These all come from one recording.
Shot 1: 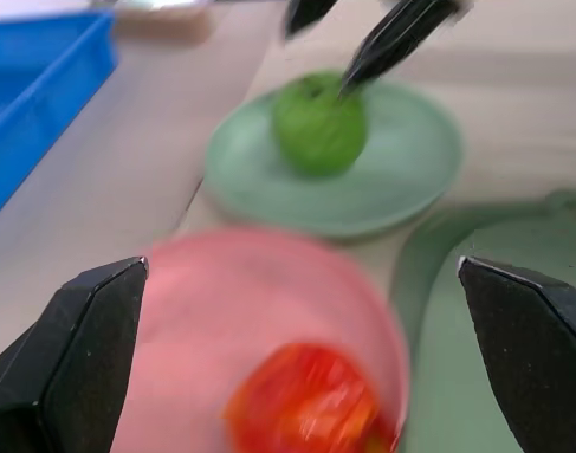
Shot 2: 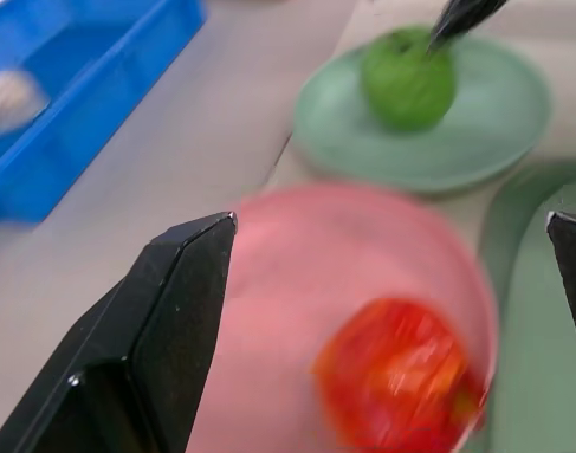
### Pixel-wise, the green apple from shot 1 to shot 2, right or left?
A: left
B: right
B

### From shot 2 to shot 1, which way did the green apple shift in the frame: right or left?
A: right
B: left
B

